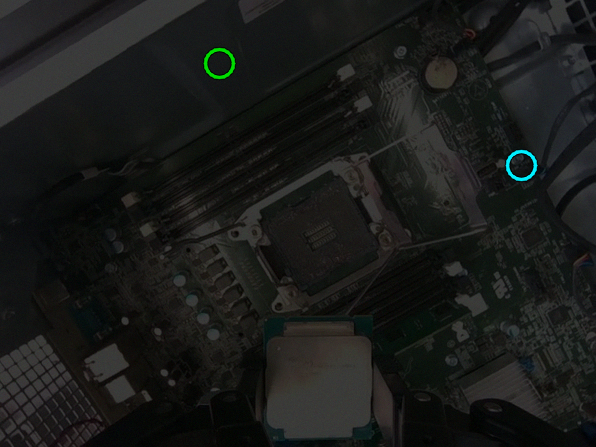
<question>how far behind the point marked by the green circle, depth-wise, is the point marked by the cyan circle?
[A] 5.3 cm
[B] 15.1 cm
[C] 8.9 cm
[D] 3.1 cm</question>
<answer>[C] 8.9 cm</answer>
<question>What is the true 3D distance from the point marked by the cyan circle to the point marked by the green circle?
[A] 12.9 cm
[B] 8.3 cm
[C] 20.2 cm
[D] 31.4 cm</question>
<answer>[C] 20.2 cm</answer>
